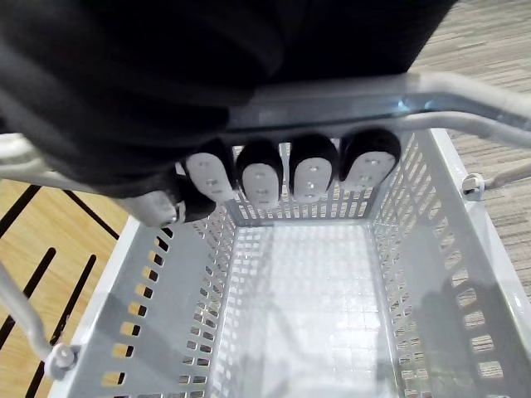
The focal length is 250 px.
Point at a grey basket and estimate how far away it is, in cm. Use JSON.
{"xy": [384, 292], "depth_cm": 30.9}
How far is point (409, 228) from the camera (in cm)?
23.7
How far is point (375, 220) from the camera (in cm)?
34.9
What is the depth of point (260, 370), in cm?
29.7
